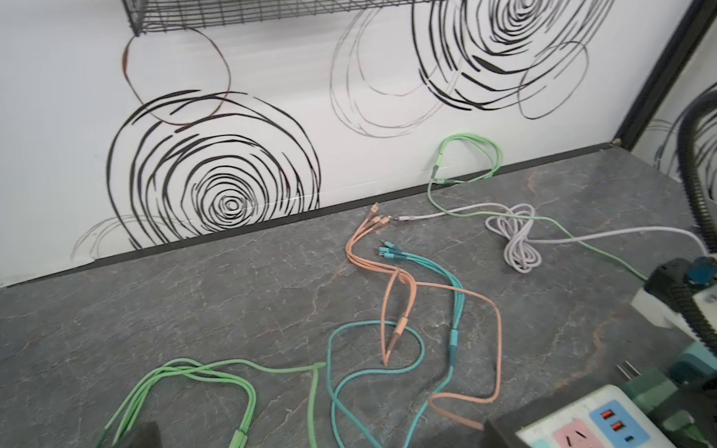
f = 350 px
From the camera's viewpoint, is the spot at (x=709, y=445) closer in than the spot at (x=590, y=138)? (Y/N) Y
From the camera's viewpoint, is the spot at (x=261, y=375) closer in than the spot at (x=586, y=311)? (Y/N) Y
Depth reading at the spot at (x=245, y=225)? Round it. 56 centimeters
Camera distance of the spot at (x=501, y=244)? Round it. 52 centimeters
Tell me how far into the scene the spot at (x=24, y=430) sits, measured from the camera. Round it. 31 centimeters
